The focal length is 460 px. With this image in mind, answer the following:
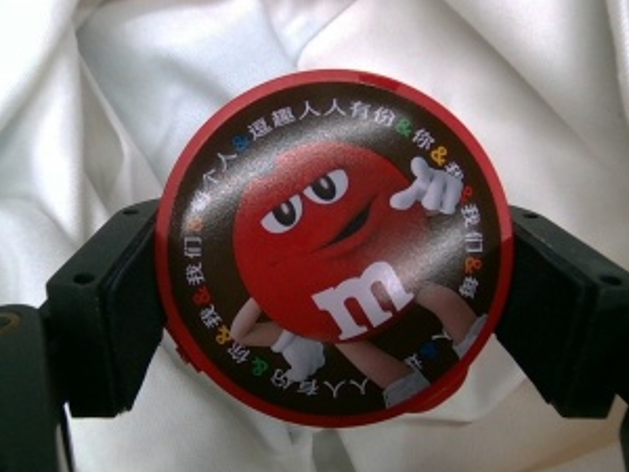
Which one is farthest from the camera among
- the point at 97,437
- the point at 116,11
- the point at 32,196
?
the point at 116,11

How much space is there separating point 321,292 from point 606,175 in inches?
5.11

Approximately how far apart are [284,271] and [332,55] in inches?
4.67

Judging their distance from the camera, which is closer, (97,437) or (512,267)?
(512,267)

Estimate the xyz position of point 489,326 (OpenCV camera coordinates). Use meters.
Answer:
(0.033, 0.017, 0.087)

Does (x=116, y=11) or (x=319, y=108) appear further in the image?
(x=116, y=11)

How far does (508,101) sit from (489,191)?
9.7cm

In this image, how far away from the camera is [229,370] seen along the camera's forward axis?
86mm

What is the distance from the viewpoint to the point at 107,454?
0.115 m

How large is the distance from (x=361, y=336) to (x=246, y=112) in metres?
0.047

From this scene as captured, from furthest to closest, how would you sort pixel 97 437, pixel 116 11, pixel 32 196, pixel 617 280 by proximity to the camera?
pixel 116 11 → pixel 32 196 → pixel 97 437 → pixel 617 280

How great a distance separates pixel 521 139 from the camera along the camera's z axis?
16.6cm

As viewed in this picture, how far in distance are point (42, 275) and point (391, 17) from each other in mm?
149

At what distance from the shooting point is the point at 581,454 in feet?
0.430

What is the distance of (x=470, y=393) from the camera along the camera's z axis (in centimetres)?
15.3

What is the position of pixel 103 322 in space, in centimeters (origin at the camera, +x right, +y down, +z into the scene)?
(-3.2, 1.3, 6.9)

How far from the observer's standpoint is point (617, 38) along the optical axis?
126 millimetres

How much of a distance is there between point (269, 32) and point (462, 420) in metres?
0.157

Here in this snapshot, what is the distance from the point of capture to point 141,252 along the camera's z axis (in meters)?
0.081

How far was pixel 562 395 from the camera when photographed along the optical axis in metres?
0.078

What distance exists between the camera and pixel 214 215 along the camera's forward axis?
0.086m

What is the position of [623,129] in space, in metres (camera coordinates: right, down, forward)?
(0.097, -0.034, 0.145)
